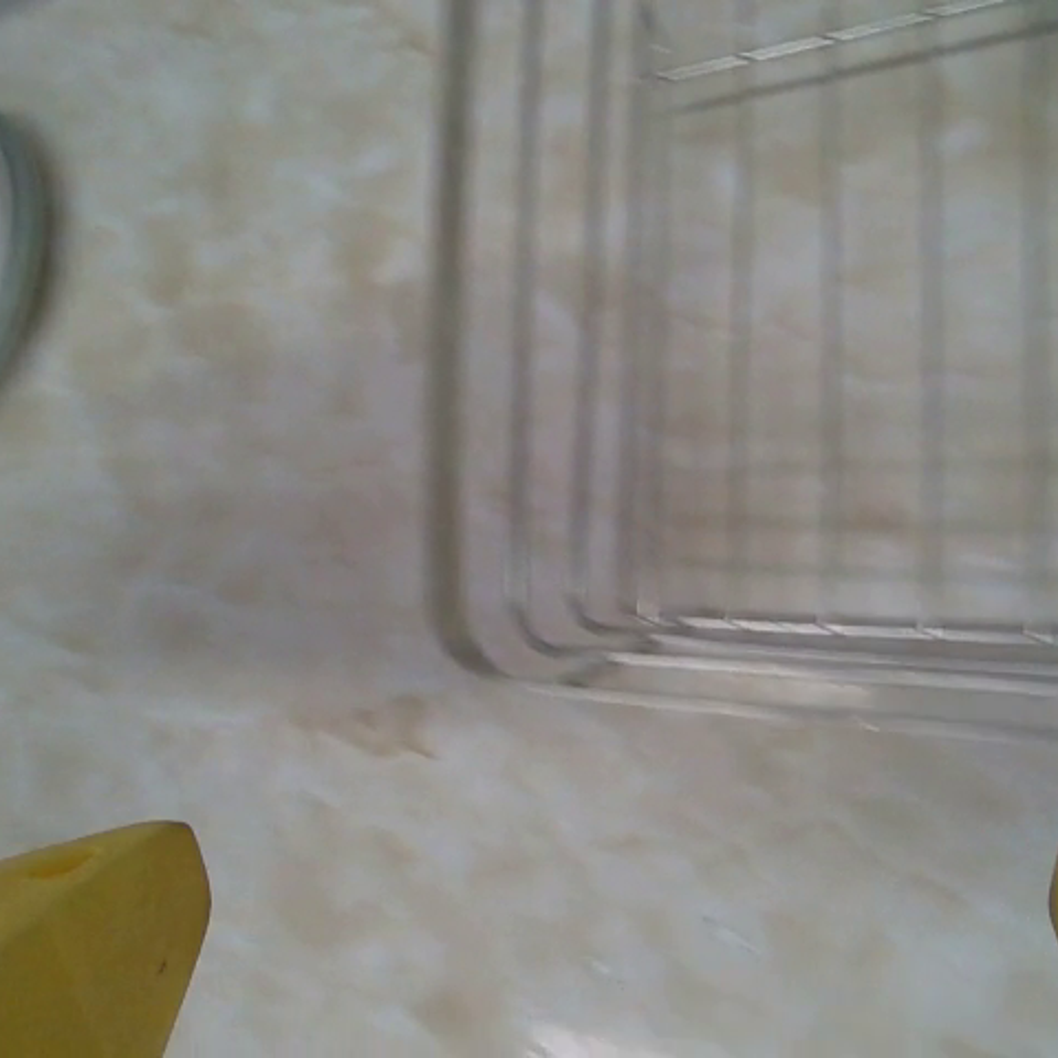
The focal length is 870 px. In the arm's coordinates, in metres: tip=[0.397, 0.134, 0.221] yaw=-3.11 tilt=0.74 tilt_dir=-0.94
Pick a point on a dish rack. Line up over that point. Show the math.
Dish rack: pixel (876, 386)
Spot straight below the gripper: (924, 726)
Offset right in the picture ≈ -0.009 m
Offset up in the picture ≈ 0.112 m
Picture right, in the arm's axes = (cos(yaw), sin(yaw)) = (cos(-3.11), sin(-3.11)) = (-1.000, -0.032)
Picture up, in the arm's axes = (-sin(yaw), cos(yaw)) = (0.032, -1.000)
Move = offset right × picture right + offset up × picture up = -0.009 × (-1.000, -0.032) + 0.112 × (0.032, -1.000) = (0.013, -0.112) m
Target = tip + move = (0.397, 0.134) + (0.013, -0.112) = (0.410, 0.022) m
Length of the move = √(0.013² + (-0.112)²) = 0.113 m
Already lined up (within 0.02 m)? 0.113 ≥ 0.02, so no
